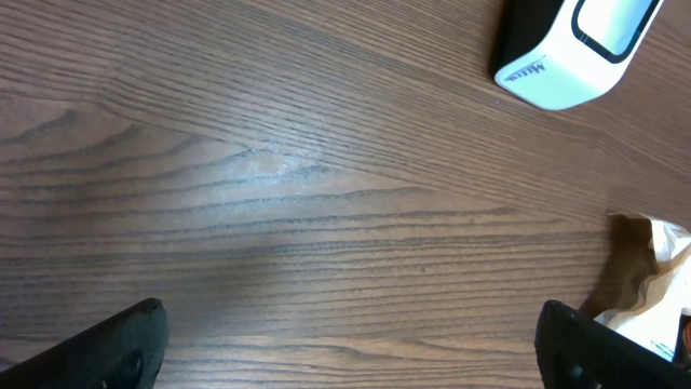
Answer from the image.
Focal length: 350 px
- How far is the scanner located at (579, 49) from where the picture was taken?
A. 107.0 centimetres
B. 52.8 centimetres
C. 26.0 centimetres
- C.
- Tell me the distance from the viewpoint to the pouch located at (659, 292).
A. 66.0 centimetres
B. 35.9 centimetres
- B.
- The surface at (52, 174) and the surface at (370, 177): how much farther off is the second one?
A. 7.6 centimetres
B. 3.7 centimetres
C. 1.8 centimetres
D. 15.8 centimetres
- A.
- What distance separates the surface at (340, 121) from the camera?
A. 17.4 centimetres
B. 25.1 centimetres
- B.
